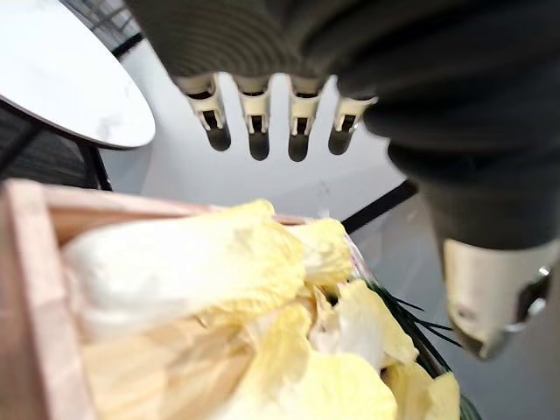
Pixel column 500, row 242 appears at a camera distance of 6.7 centimetres.
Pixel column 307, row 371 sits 18.9 centimetres from the camera.
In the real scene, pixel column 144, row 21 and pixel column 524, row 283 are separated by 11.8 centimetres, point to point.
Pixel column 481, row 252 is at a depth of 7.1 centimetres.
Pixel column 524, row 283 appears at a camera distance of 7.3 centimetres.
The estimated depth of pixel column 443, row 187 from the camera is 6.5 centimetres.
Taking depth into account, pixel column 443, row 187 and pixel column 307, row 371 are 17.2 centimetres apart.
